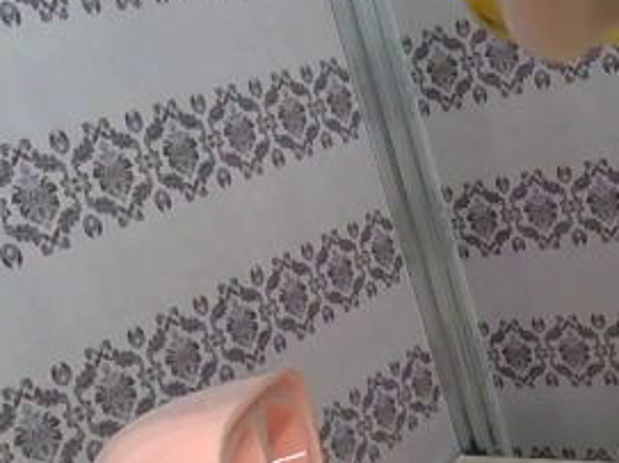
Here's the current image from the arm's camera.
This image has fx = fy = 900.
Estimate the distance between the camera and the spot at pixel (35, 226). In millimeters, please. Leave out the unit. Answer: 587
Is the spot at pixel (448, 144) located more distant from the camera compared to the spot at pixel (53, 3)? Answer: Yes.
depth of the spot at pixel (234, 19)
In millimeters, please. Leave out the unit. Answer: 726
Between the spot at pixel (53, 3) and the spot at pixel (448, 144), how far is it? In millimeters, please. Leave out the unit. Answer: 344
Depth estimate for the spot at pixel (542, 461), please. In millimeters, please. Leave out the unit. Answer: 743
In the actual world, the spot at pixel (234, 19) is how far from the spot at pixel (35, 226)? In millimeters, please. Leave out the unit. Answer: 239
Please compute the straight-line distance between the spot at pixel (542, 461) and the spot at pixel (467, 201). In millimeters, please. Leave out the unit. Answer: 241
